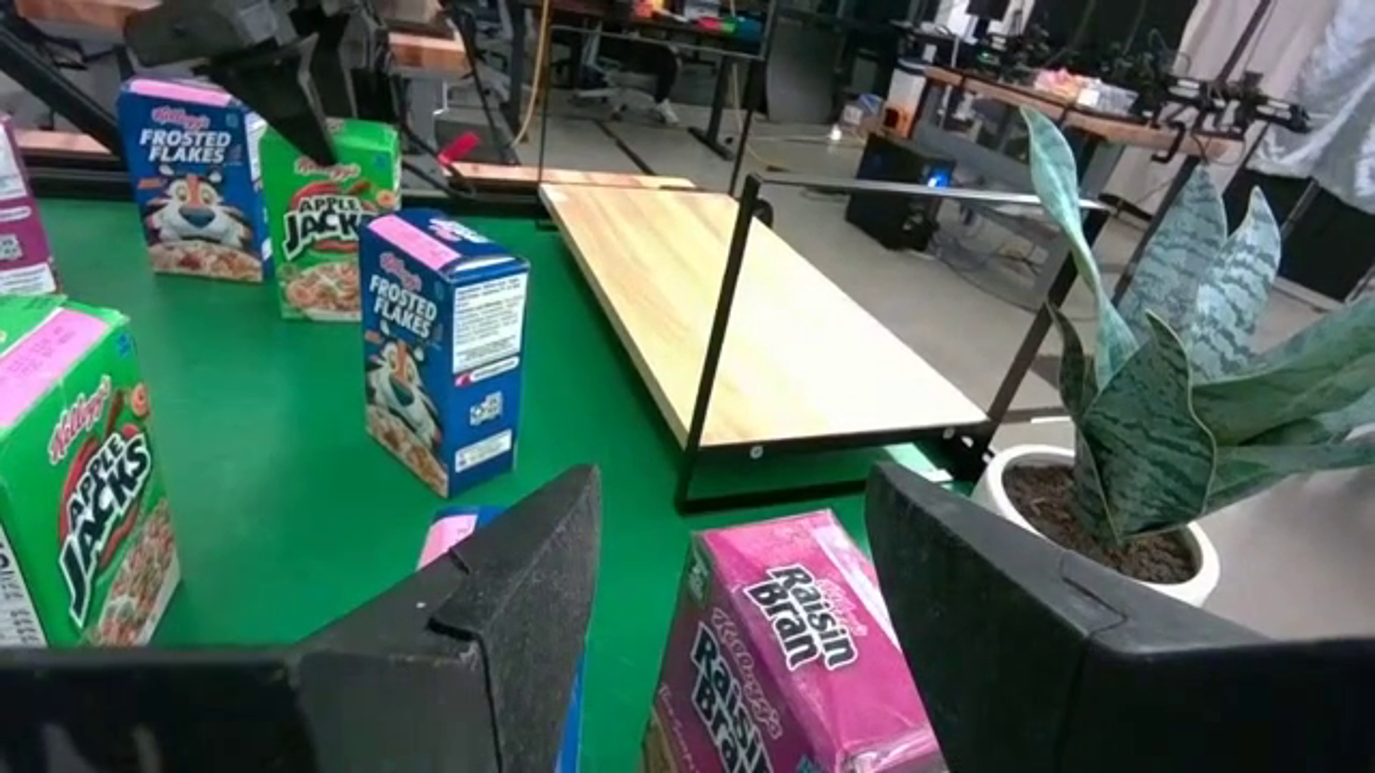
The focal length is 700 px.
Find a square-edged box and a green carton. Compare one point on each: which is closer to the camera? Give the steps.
Square-edged box: at (445, 280), depth ≈ 28.5 cm
Green carton: at (327, 200), depth ≈ 42.9 cm
Comparison: 28.5 < 42.9
Closer: square-edged box
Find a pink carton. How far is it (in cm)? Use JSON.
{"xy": [785, 696], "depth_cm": 14.7}
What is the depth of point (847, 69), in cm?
481.1
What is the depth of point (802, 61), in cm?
474.8
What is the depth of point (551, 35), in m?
3.75
